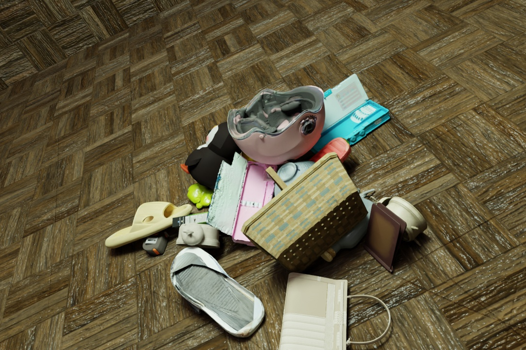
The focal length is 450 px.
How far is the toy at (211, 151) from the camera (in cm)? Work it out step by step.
Edges: (226, 122), (184, 170)
Real size: about 17.6 cm
Apparent size = sqrt((226 - 184)^2 + (170 - 122)^2) = 64 px
Distance from the camera = focal length * real size / apparent size = 450 * 17.6 / 64 = 123.8 cm
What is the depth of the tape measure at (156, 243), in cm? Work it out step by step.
Edges: (142, 243), (167, 243)
Real size: about 6.5 cm
Apparent size = 167 - 142 = 25 px
Distance from the camera = focal length * real size / apparent size = 450 * 6.5 / 25 = 117.0 cm
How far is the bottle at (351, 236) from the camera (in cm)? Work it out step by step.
Edges: (368, 199), (329, 261)
Real size: about 16.1 cm
Apparent size = sqrt((368 - 329)^2 + (261 - 199)^2) = 73 px
Distance from the camera = focal length * real size / apparent size = 450 * 16.1 / 73 = 99.2 cm
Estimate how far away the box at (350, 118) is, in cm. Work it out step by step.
Edges: (311, 151), (377, 103)
Real size: about 22.7 cm
Apparent size = sqrt((377 - 311)^2 + (151 - 103)^2) = 82 px
Distance from the camera = focal length * real size / apparent size = 450 * 22.7 / 82 = 124.6 cm
